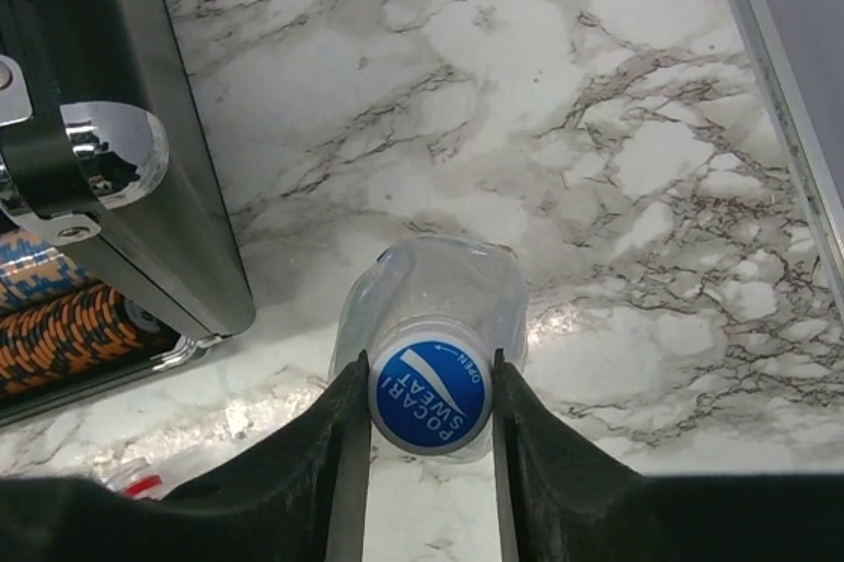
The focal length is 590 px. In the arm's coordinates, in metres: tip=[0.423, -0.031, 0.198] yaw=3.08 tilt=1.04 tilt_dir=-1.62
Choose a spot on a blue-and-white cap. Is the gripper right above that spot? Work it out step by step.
Blue-and-white cap: at (430, 383)
Going straight down, the gripper lands at: (435, 378)
Offset right in the picture: about 0.000 m
Offset up in the picture: about -0.002 m
Picture right, in the arm's axes = (cos(yaw), sin(yaw)) = (cos(3.08), sin(3.08)) = (-0.998, 0.062)
Picture up, in the arm's axes = (-sin(yaw), cos(yaw)) = (-0.062, -0.998)
Move = offset right * picture right + offset up * picture up = 0.000 * (-0.998, 0.062) + (-0.002) * (-0.062, -0.998) = (0.000, 0.002) m
Goal = tip + move = (0.423, -0.031) + (0.000, 0.002) = (0.423, -0.029) m
Length of the move = sqrt(0.000^2 + 0.002^2) = 0.002 m
Lined up (within 0.02 m)? 0.002 < 0.02, so yes
